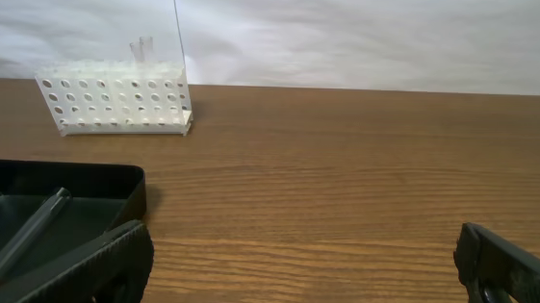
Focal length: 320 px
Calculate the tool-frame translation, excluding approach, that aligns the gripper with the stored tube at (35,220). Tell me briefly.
Move 26.6 cm to the left and 13.8 cm down.
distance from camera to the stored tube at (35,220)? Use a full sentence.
From the lens, the stored tube at (35,220) is about 30.7 cm away.
